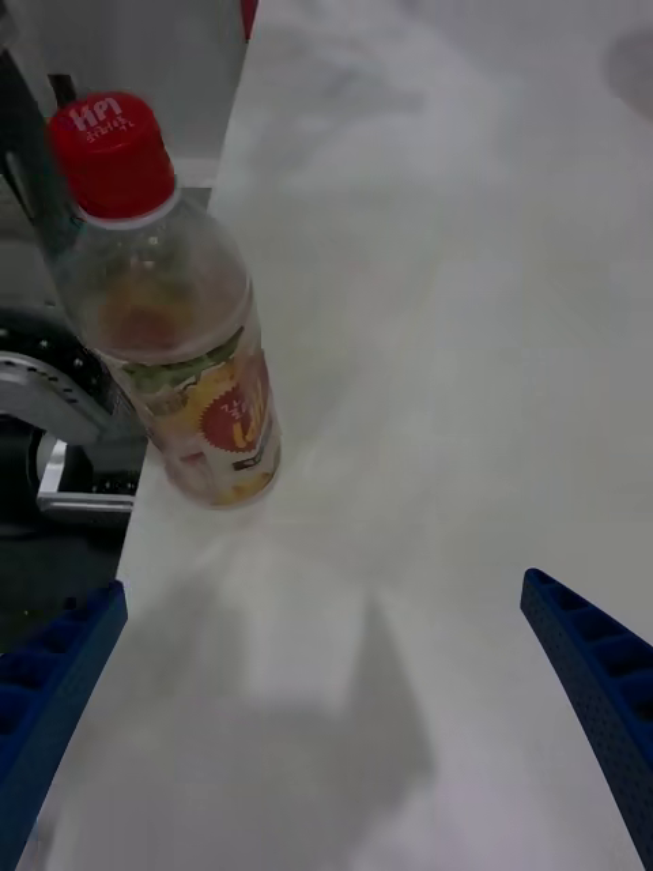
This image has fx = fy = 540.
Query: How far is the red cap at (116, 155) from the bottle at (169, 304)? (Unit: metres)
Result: Around 0.046 m, point to point.
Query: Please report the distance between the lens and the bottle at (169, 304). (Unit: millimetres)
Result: Estimated at 176 mm.
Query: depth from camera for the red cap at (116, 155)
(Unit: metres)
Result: Maybe 0.142 m.
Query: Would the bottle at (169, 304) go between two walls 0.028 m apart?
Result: No.
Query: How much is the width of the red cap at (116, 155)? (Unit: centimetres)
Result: roughly 2.9 cm
